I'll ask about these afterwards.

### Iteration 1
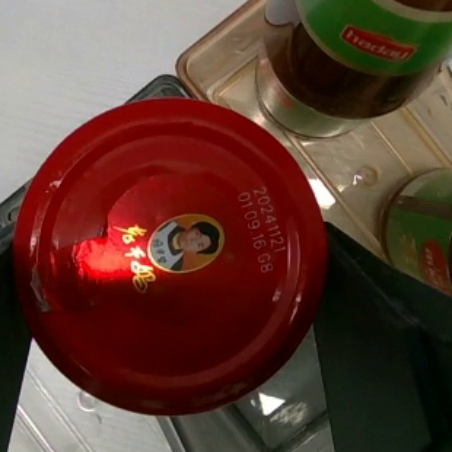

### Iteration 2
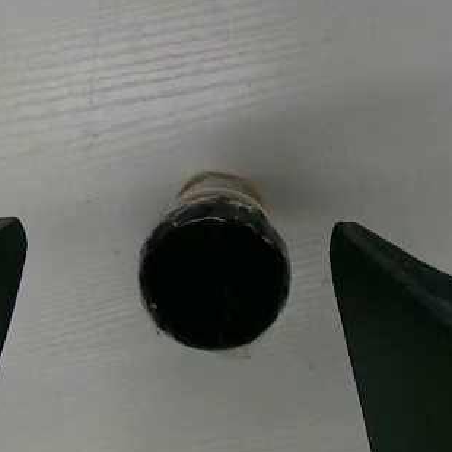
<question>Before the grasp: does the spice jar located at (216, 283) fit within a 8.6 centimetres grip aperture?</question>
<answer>Yes</answer>
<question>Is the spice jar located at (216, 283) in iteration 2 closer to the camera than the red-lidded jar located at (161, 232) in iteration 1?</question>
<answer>No</answer>
